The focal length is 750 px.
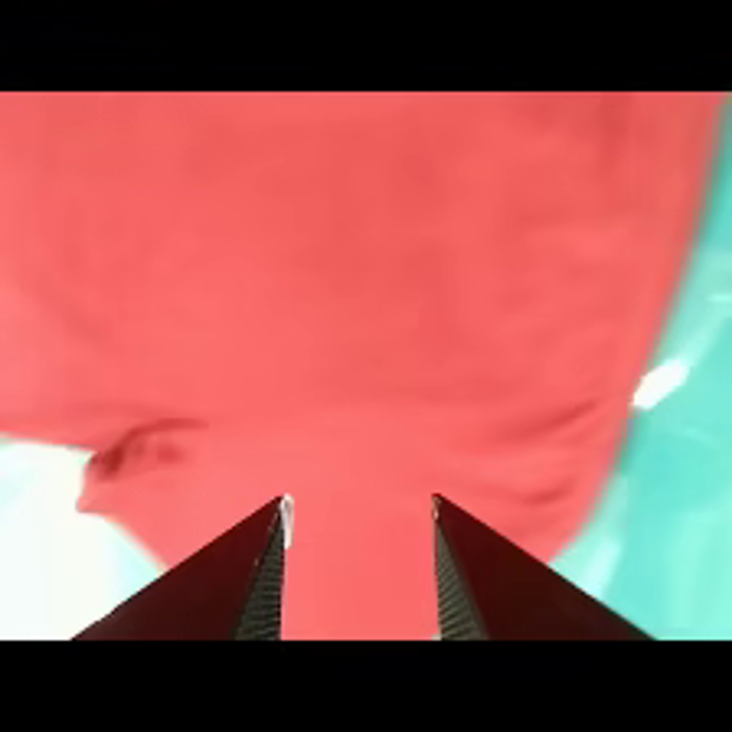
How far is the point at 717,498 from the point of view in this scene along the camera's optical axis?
292 mm

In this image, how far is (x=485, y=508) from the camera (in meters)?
0.34

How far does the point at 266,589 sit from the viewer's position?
143 millimetres

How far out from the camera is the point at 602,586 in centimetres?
33.5

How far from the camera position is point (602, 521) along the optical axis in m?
0.32

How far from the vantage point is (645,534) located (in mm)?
314

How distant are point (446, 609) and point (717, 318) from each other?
0.571 ft

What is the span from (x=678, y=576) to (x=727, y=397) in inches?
3.42

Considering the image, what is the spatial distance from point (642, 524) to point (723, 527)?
0.097 feet

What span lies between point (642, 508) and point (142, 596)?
9.85 inches

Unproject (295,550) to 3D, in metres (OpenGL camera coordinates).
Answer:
(-0.012, -0.075, -0.391)

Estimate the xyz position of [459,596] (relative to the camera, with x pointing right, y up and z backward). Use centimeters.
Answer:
(2.6, -3.5, -13.7)

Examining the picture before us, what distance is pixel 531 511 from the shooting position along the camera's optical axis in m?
0.33

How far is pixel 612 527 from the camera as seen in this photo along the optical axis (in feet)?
1.05

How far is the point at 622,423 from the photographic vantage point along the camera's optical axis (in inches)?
11.60

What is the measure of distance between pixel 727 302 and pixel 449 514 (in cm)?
16.5

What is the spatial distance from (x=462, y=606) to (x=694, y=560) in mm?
219

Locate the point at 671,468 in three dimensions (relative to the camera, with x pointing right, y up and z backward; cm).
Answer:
(13.9, -2.4, -29.5)
